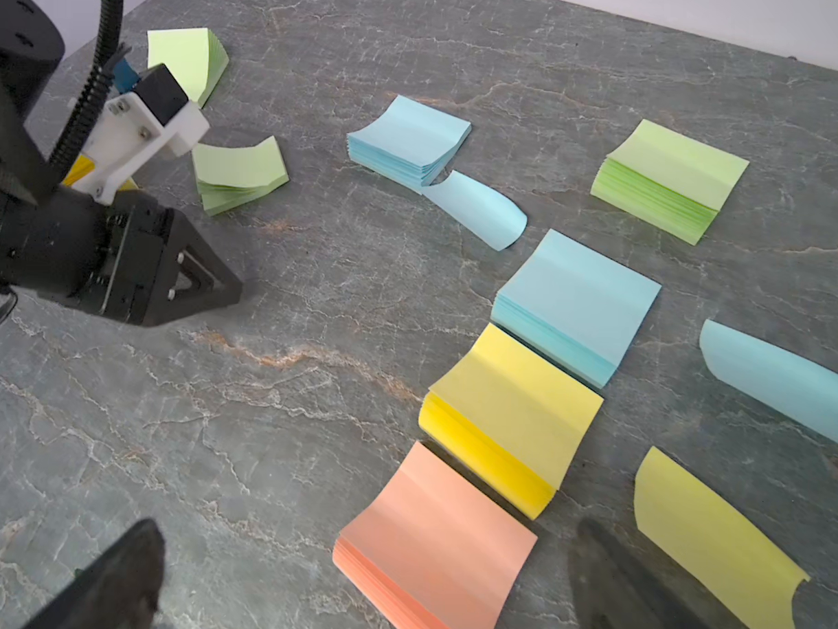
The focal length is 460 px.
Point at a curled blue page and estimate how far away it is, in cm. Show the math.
Location: (771, 374)
Edge pixels: (783, 414), (811, 361)
Size in the image = √((811 - 783)² + (414 - 361)²) = 60 px
Actual size ≈ 3.3 cm
Distance = focal length · actual size / size in the image = 460 · 3.3 / 60 = 25.3 cm
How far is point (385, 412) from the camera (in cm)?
29.2
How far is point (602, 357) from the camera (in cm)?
26.3
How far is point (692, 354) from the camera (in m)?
0.280
